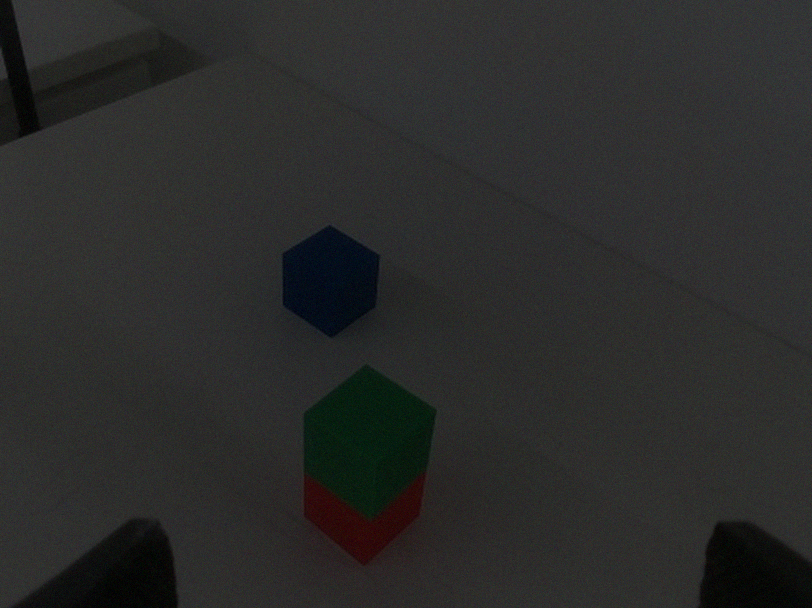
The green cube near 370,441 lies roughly 0.318 m from the fingertips.
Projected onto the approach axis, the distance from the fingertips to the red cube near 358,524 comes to 0.313 m.
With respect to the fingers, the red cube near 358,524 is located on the left.
